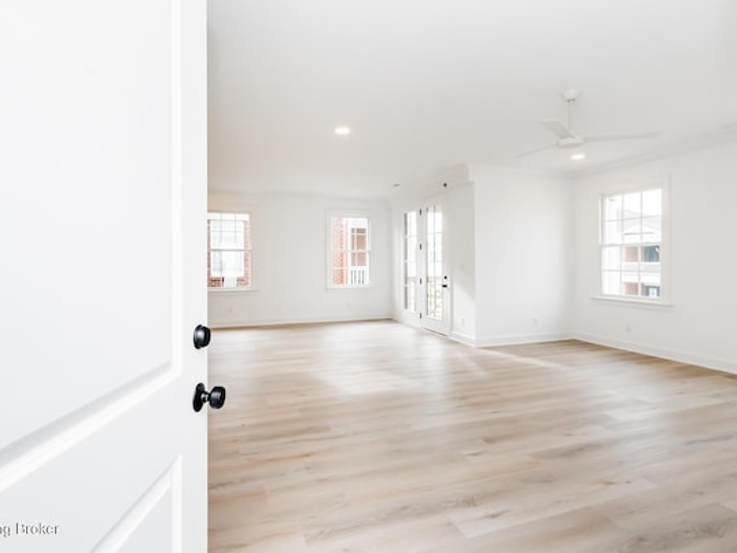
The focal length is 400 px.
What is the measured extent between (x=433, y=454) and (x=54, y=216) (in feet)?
8.18

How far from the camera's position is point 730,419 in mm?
3145

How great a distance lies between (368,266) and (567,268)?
151 inches

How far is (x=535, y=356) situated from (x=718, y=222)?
2.45 meters

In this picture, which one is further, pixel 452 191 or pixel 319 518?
pixel 452 191

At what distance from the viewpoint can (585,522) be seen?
188cm

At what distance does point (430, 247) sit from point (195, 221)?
6.41 m

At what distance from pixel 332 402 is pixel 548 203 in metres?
4.63

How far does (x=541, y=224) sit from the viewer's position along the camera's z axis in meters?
6.15

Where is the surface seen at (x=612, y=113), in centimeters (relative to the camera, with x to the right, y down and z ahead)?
(226, -151, 379)

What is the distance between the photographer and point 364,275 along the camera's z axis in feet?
28.2

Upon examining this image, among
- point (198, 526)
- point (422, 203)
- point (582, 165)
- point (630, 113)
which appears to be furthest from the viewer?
point (422, 203)

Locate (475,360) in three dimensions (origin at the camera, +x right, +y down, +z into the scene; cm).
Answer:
(132, 104, 501)

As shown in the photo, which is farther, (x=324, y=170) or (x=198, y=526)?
(x=324, y=170)

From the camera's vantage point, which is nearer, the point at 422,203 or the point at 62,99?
the point at 62,99

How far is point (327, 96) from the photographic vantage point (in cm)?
336

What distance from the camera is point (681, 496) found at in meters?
2.10

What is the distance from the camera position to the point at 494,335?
5870 mm

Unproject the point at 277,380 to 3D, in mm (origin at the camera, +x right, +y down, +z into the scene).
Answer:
(-938, 1076, 4118)

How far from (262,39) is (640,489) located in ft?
11.1

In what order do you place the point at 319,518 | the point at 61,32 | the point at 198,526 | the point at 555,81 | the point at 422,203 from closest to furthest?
the point at 61,32 < the point at 198,526 < the point at 319,518 < the point at 555,81 < the point at 422,203

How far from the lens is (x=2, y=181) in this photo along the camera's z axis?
15.4 inches

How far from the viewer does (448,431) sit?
9.40ft
